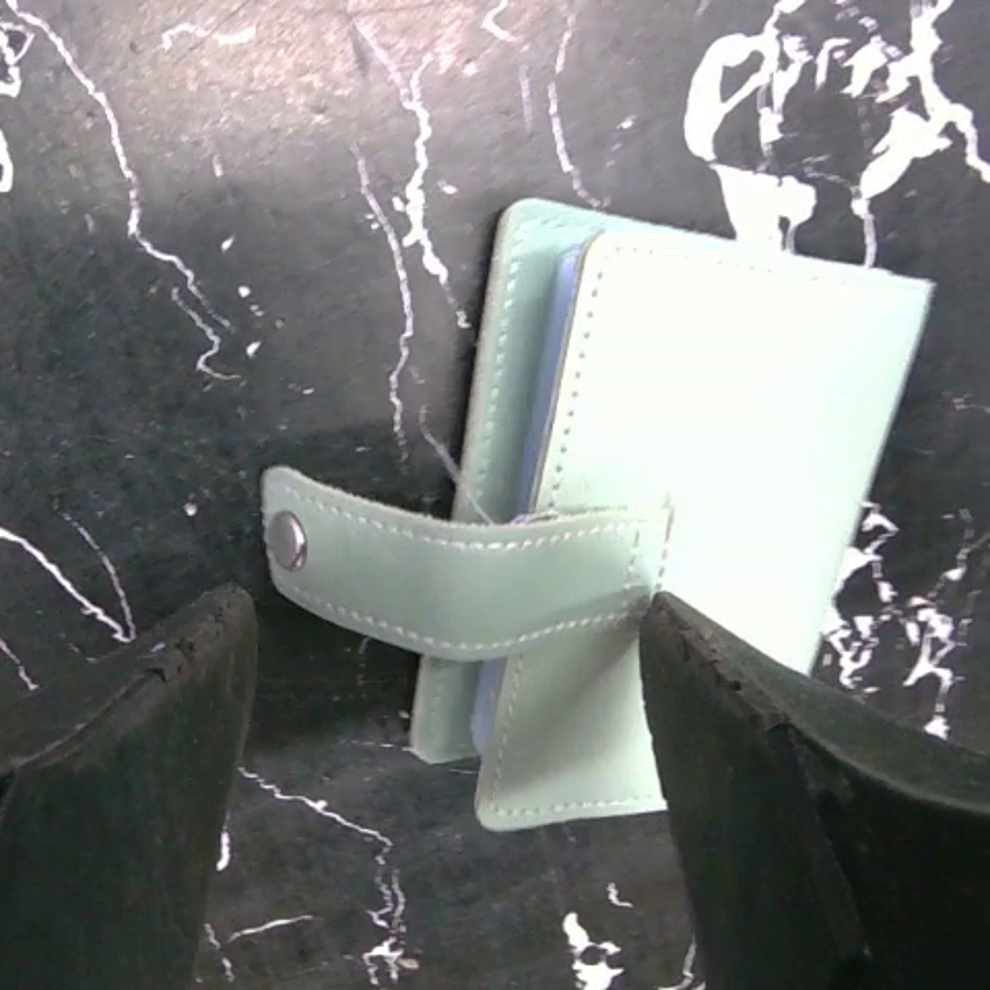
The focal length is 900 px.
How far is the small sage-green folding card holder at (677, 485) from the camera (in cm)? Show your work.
Actual size: about 10.5 cm
Opposite edges: (414, 704), (821, 262)
Size in pixels = sqrt((821 - 414)^2 + (704 - 262)^2) = 601 px
Depth = focal length * actual size / size in pixels = 900 * 10.5 / 601 = 15.7 cm
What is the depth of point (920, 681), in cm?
20.8
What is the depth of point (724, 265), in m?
0.139
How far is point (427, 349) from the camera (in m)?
0.154
